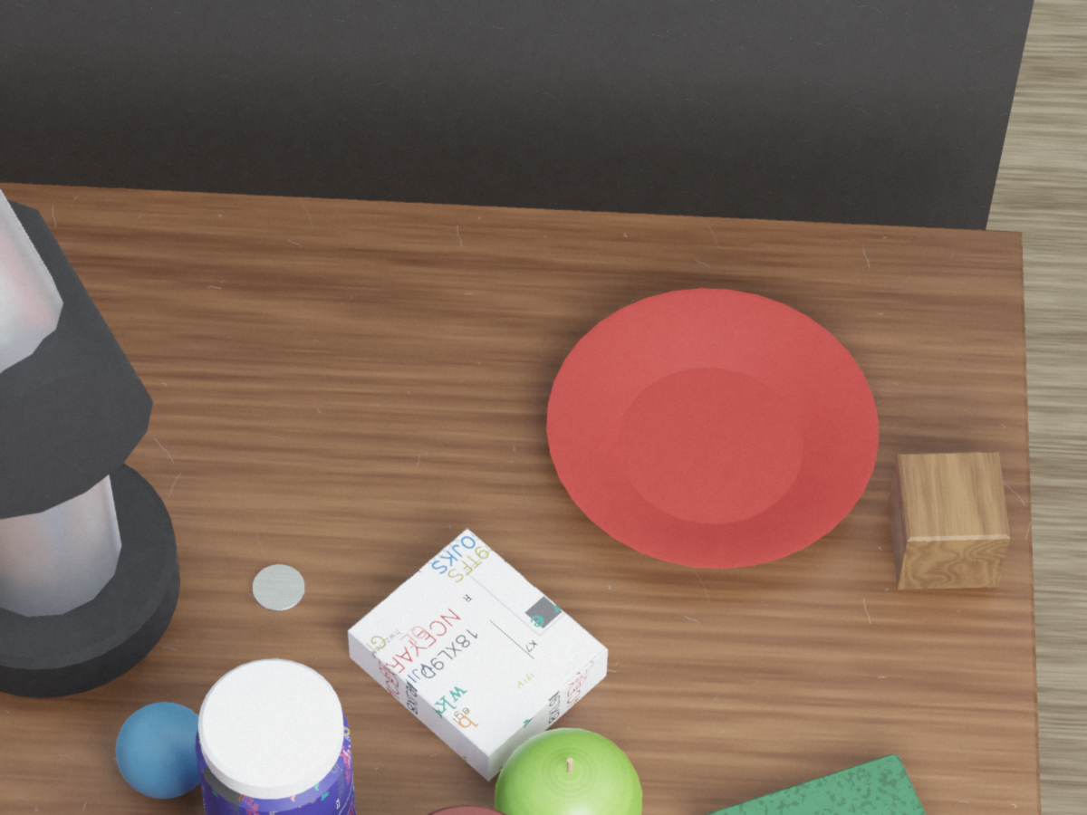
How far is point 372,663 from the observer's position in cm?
153.9

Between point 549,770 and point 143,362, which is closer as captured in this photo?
point 549,770

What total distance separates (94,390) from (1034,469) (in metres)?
1.140

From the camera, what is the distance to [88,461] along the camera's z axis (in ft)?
4.637

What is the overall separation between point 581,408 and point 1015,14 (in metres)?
0.353

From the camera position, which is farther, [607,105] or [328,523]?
[607,105]

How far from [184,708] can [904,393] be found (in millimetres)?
388

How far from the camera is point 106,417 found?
4.576ft

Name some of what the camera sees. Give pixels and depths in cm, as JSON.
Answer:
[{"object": "jar", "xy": [274, 743], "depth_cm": 139.3}, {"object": "block", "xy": [948, 520], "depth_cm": 154.7}]

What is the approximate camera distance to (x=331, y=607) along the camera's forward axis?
1.572 meters

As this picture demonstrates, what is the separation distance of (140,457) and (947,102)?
512 mm

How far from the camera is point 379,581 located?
1.580 meters

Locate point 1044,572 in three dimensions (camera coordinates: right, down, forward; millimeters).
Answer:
(346, 114, 2339)

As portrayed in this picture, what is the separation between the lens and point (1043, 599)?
2.328m

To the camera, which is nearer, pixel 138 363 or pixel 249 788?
pixel 249 788

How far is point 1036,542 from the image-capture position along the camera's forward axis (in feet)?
7.716

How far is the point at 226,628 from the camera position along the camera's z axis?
156.5 cm

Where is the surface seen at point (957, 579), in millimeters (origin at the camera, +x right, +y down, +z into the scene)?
(192, 80, 1573)
